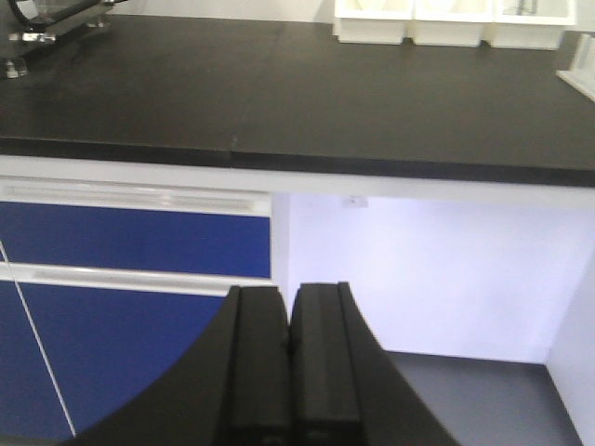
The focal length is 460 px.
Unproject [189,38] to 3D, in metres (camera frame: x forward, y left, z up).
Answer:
(0.972, 0.208, 0.346)

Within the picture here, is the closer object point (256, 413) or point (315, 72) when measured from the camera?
point (256, 413)

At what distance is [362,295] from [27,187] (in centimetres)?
76.1

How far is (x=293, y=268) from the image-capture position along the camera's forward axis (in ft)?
3.56

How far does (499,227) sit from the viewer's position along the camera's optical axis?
0.96 meters

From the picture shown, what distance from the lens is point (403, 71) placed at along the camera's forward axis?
32.49 inches

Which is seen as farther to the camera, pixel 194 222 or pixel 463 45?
pixel 463 45

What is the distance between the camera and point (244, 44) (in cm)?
94.5

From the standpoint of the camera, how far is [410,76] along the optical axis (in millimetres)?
801

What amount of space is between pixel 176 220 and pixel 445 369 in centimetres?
83.9

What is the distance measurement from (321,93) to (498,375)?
2.797 ft

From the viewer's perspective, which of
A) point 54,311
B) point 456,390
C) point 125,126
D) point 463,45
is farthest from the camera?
point 456,390

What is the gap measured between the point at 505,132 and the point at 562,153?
7.4cm

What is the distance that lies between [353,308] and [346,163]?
0.43m

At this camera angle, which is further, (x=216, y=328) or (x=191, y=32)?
(x=191, y=32)

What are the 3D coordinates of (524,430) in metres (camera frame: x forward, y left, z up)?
(1.006, -0.516, -0.498)

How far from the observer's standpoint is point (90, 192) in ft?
1.98

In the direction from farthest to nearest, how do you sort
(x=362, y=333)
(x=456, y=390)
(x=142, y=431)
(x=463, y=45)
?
(x=456, y=390), (x=463, y=45), (x=362, y=333), (x=142, y=431)

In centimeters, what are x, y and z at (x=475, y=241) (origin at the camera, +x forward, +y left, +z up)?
(98.5, -40.0, -8.3)

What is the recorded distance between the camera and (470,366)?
1.14 meters

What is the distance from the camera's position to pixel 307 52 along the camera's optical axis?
0.91 meters

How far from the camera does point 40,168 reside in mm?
577

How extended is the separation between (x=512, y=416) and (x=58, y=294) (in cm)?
97.4
